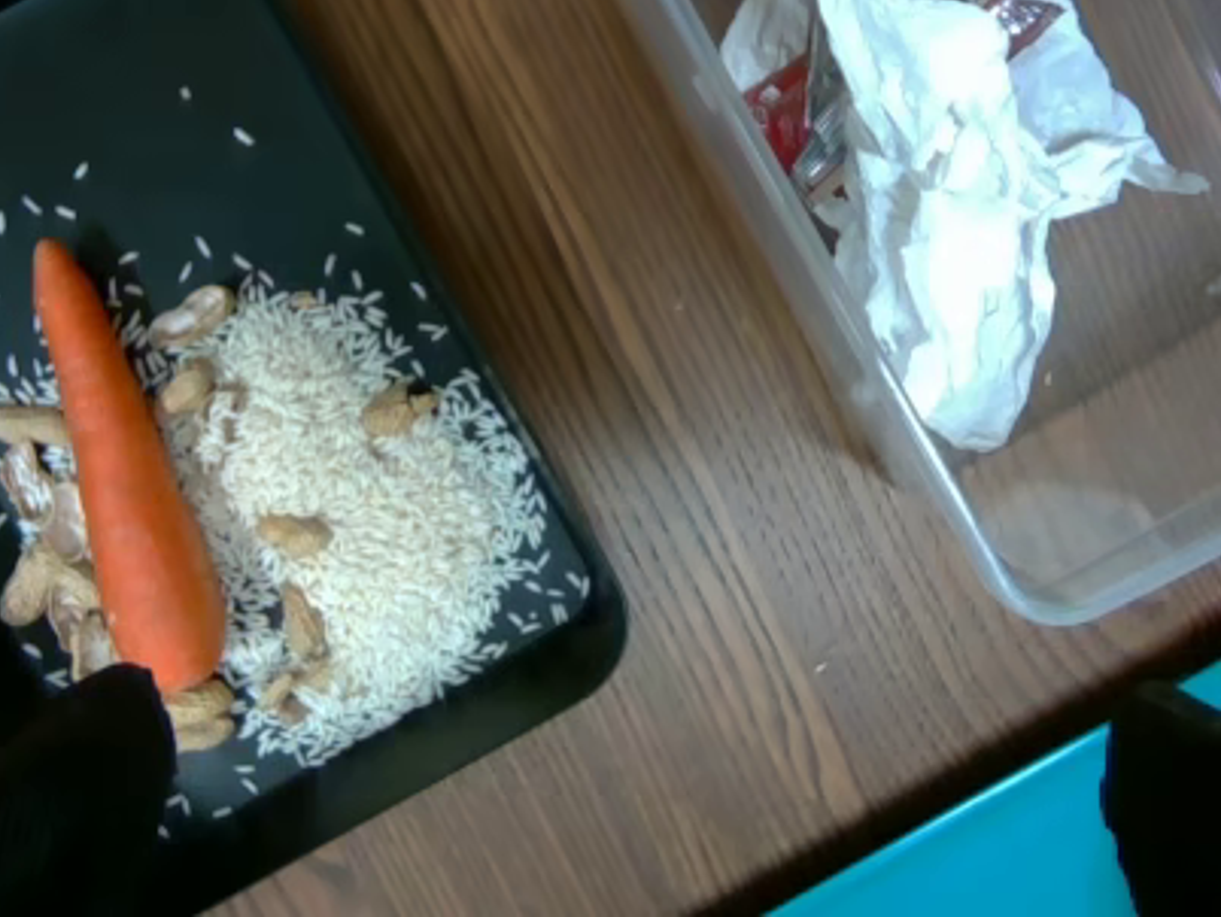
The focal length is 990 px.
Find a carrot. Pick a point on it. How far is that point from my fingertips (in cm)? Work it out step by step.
Where the fingertips would meet: at (633, 723), depth ≈ 9.5 cm
Carrot: at (162, 599), depth ≈ 28.1 cm
Forward = object depth - fingertip depth = 28.1 - 9.5 = 18.6 cm
Right of the fingertips ≈ -13.7 cm
Down from the fingertips ≈ 3.1 cm
Straight-line distance = √(forward² + right² + down²) = √(18.6² + (-13.7)² + 3.1²) = 23.3 cm
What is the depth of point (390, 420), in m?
0.302
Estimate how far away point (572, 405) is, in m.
0.314
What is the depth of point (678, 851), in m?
0.326
